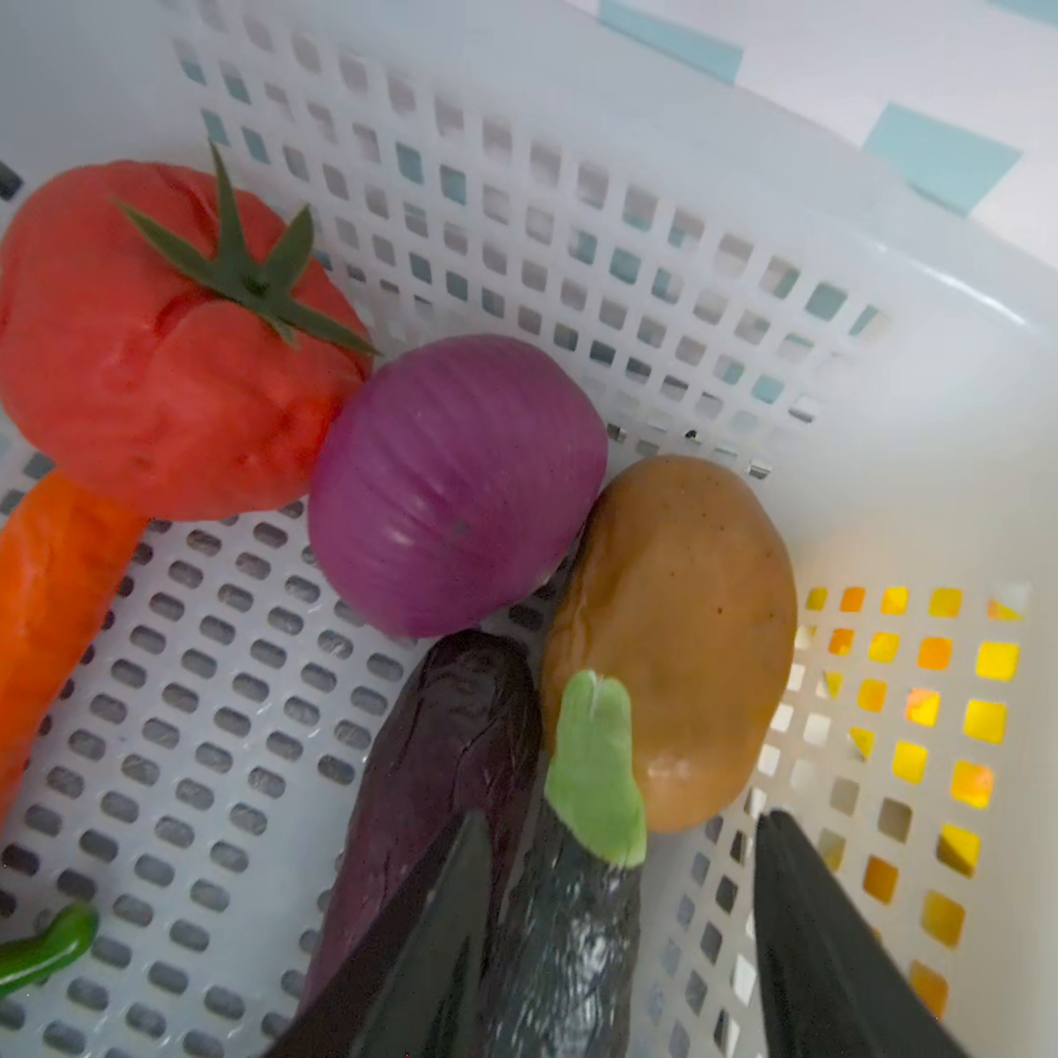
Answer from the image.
If a tape measure were stretched from the tomato @ 163,347 to the potato, which way would it unroll in the image, right or left?

right

If this image loads line by line from the bottom up, which of the potato or the tomato @ 163,347 appears on screen first?

the potato

If you read the image row by row starting at the bottom edge, which of the potato or the tomato @ 163,347 comes up first?

the potato

If you kept only the pixel columns with index below width / 2, would the part of the white perforated basket @ 951,385 still be visible?

no

From the camera's view, can you rule out the potato being to the left of the tomato @ 163,347?

yes

Ignoring the half of the frame that the part of the white perforated basket @ 951,385 is missing from, which half remains to look at, right or left?

right

